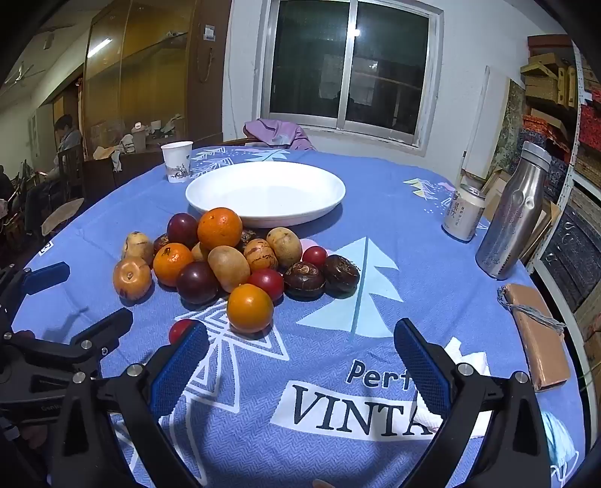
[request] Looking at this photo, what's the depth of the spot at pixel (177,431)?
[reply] 0.101 m.
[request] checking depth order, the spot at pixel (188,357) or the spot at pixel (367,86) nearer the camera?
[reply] The spot at pixel (188,357).
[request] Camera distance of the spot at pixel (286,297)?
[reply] 0.221 m.
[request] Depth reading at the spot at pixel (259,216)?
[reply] 0.258 m.
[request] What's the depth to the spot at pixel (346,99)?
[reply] 1.252 m.
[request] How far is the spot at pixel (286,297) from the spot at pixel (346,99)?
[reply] 1.518 m.
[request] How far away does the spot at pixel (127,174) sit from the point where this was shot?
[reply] 1.059 m.
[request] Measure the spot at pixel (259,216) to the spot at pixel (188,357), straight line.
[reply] 0.195 m.
